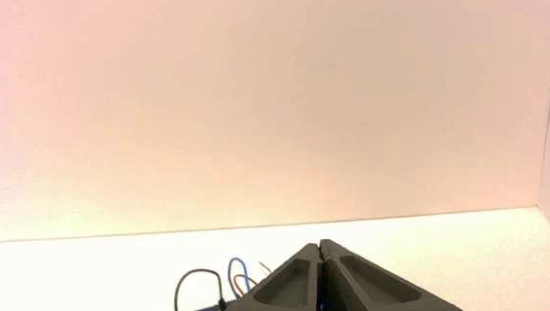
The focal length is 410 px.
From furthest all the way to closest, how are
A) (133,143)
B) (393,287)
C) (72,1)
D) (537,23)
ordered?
1. (133,143)
2. (72,1)
3. (537,23)
4. (393,287)

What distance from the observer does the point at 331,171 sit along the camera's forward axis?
0.650 m

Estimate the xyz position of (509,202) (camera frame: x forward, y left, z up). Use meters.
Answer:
(0.632, -0.373, -0.075)

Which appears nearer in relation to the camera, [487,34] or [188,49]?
[487,34]

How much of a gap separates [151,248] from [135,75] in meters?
0.294

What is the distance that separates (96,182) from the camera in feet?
2.366

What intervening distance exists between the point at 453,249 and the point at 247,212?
0.333 m

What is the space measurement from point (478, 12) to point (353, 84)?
0.595 feet

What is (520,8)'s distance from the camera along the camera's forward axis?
51.5 centimetres

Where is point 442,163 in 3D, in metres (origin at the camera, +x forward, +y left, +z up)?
(0.619, -0.257, -0.013)

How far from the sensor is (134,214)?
0.742m

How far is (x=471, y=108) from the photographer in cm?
57.7

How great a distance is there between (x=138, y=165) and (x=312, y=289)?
2.110ft

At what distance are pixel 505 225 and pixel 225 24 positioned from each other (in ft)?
1.652

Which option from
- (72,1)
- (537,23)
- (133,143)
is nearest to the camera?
(537,23)

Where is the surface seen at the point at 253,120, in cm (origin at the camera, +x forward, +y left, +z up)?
(63.0, 3.2, 5.2)

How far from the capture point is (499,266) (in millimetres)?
537

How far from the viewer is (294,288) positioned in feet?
0.311

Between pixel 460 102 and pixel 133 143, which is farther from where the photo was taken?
pixel 133 143

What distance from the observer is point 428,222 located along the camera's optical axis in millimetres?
644

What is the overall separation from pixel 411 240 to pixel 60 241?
641 millimetres

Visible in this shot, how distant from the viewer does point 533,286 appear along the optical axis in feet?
1.631
